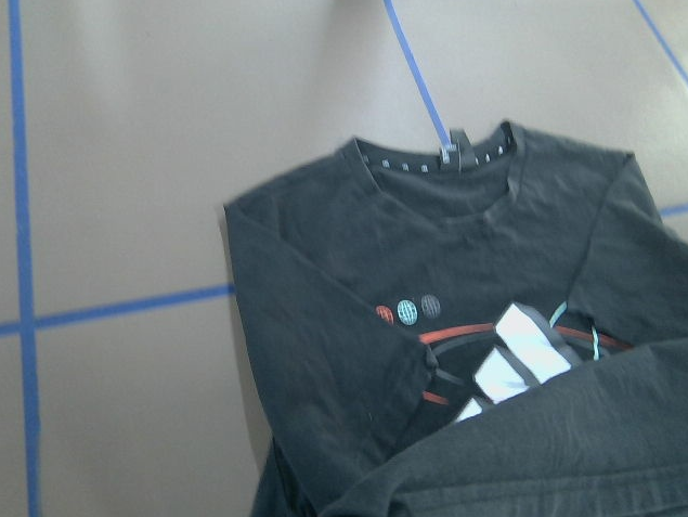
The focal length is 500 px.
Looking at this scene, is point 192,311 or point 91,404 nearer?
point 91,404

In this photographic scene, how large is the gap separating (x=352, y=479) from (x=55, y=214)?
0.315 m

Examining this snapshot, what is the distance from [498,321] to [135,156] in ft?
1.168

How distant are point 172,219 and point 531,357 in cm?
33.4

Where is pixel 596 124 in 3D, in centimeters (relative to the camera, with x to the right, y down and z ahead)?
(30.0, -16.0, 59.9)

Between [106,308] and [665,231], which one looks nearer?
[106,308]

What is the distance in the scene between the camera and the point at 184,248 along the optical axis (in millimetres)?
423

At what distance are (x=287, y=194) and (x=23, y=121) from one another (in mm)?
238

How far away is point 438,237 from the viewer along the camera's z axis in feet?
1.567

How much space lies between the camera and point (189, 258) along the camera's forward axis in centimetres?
42.0

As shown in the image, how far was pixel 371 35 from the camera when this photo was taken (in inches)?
22.85

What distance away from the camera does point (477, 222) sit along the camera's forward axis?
49.5 centimetres

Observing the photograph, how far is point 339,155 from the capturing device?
1.620ft

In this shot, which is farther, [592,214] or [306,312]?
[592,214]

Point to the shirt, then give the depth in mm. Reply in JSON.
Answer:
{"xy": [431, 324], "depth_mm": 437}

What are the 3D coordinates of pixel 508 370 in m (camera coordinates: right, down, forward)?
(0.142, 0.096, 0.433)

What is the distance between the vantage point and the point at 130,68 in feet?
1.604

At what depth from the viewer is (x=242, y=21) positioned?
1.797 ft
